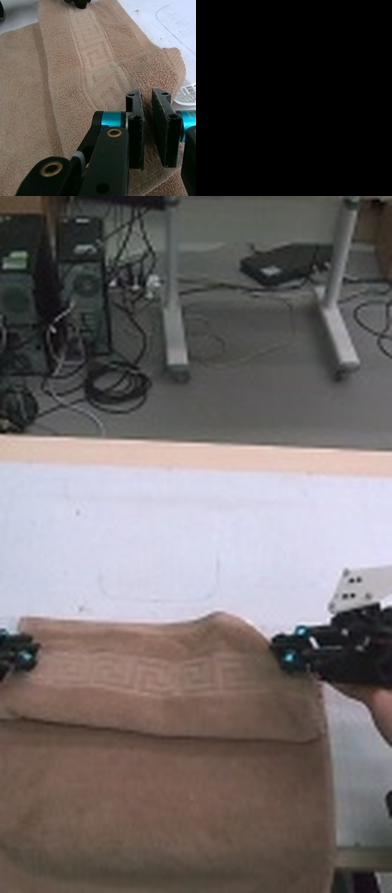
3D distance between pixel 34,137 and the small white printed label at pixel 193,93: 176 millimeters
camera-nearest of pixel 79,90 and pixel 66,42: pixel 79,90
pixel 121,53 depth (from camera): 212 millimeters
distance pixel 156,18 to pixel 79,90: 178 millimeters
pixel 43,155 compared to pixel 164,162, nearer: pixel 164,162
